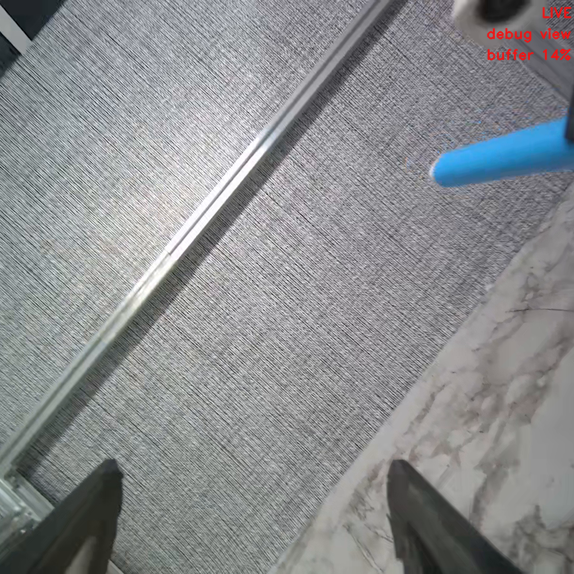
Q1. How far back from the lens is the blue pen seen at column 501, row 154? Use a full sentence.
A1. The blue pen seen at column 501, row 154 has a depth from the camera of 4.8 inches.

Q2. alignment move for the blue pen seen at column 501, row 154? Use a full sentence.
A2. To point right at the blue pen seen at column 501, row 154, I need to shift 3.8 inches to the right and 3.0 inches up.

